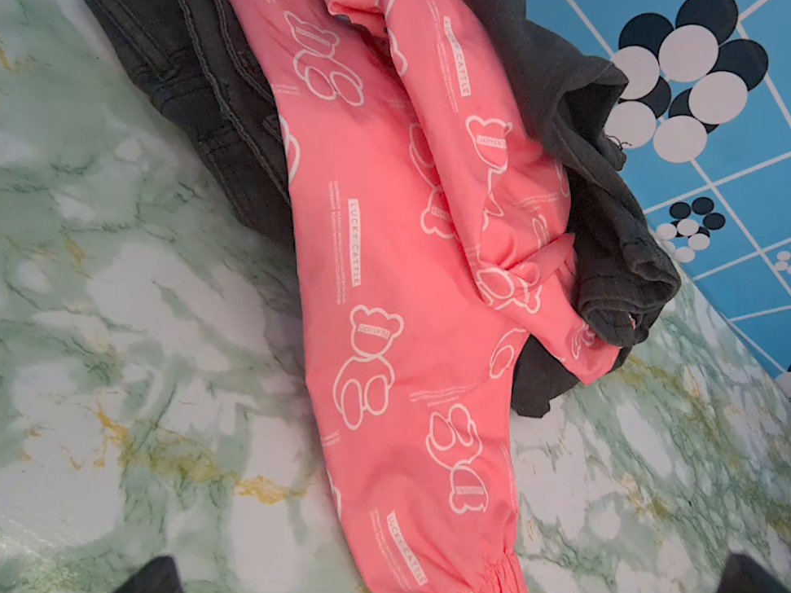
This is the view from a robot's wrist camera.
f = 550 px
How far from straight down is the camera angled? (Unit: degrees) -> 40 degrees.
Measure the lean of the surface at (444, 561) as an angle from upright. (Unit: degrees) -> 82 degrees.
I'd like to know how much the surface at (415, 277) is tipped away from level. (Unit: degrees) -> 31 degrees.
